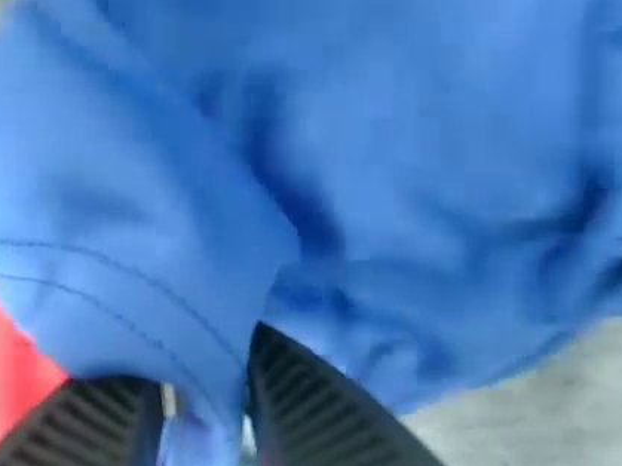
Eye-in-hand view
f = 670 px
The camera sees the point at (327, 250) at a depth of 17 centimeters.
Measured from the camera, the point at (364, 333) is 17 centimeters away.
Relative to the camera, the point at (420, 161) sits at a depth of 17 centimeters.
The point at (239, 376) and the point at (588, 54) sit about 11 centimeters from each other.
